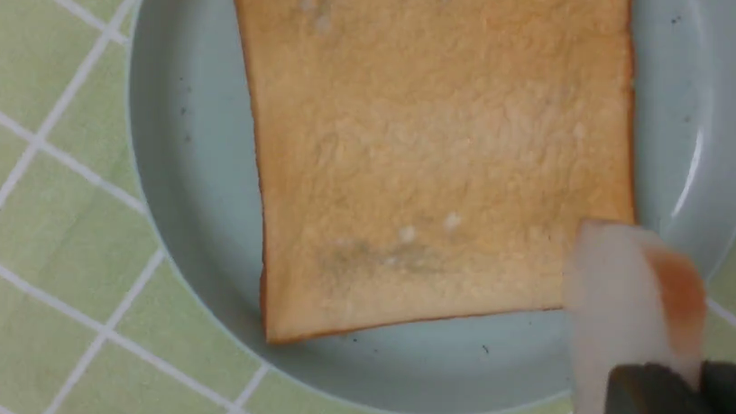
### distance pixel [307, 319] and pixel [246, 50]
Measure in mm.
79 millimeters

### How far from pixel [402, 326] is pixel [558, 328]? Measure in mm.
50 millimeters

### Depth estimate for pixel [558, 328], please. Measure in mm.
263 millimeters

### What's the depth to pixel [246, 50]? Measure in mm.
232 millimeters

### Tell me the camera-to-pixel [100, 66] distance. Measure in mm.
244 millimeters

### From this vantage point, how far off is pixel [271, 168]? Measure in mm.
232 millimeters

